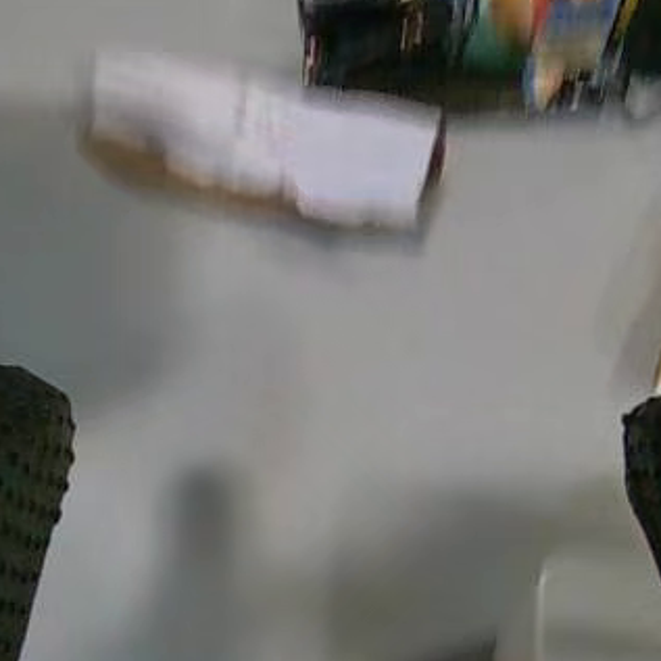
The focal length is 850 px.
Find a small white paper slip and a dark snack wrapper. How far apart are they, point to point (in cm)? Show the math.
Small white paper slip: at (263, 144), depth ≈ 19.6 cm
Dark snack wrapper: at (518, 32), depth ≈ 20.7 cm
Gap in the image plane ≈ 6.9 cm
Depth gap = 20.7 - 19.6 = 1.1 cm
Total distance = sqrt(gap in the image plane^2 + depth gap^2) = sqrt(6.9^2 + 1.1^2) = 7.0 cm
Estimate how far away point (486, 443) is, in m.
0.172
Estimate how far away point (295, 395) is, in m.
0.177
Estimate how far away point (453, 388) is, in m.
0.180
